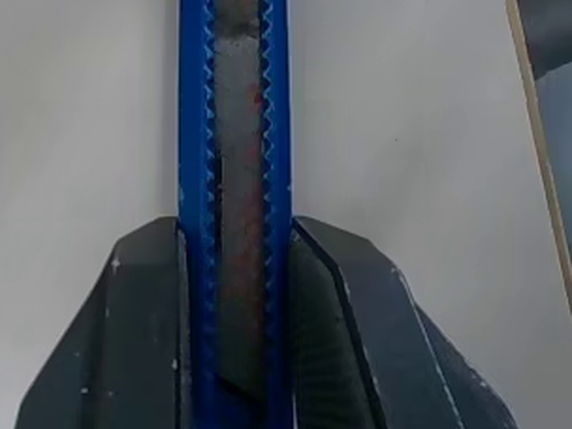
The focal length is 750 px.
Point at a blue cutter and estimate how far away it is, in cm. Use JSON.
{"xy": [236, 100], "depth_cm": 9.9}
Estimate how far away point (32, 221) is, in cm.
10.8
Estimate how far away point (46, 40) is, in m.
0.113
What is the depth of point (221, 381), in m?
0.090
